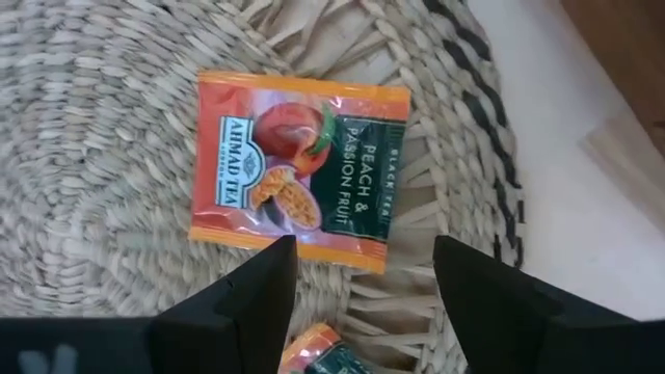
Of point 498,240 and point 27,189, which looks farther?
point 27,189

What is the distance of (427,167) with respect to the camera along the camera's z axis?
0.117 m

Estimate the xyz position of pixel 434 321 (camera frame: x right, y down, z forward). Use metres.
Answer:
(0.037, 0.049, 0.124)

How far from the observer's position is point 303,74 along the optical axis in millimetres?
119

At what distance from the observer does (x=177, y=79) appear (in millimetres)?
127

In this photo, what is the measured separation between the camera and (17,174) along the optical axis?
5.71 inches

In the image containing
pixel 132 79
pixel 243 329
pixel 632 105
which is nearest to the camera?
pixel 243 329

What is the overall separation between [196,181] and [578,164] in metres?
0.134

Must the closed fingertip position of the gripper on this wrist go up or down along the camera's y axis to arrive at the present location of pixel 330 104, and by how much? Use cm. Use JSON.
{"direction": "up", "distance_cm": 4.8}

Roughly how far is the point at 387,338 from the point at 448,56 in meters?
0.104

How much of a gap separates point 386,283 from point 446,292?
3.2 cm

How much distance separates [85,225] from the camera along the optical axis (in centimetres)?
14.3

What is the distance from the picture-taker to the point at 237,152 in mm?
121

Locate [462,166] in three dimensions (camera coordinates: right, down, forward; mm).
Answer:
(44, -8, 115)

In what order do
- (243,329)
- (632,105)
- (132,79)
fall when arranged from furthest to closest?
(132,79)
(632,105)
(243,329)

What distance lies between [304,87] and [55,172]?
0.115 metres

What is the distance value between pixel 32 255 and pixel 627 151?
238mm

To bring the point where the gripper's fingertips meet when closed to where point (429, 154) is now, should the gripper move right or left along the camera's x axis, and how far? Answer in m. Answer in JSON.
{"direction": "right", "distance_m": 0.023}

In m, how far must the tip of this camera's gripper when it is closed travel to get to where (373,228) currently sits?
0.011

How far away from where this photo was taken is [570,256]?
117mm

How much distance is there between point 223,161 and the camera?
12.2cm

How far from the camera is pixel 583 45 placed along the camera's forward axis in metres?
0.107

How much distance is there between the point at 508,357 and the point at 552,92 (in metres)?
0.086

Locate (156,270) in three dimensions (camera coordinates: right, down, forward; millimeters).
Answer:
(-74, 34, 140)

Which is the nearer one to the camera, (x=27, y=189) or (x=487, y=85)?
(x=487, y=85)

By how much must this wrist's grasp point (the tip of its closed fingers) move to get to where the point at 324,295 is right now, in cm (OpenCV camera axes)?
(-1.4, 2.2, 2.0)
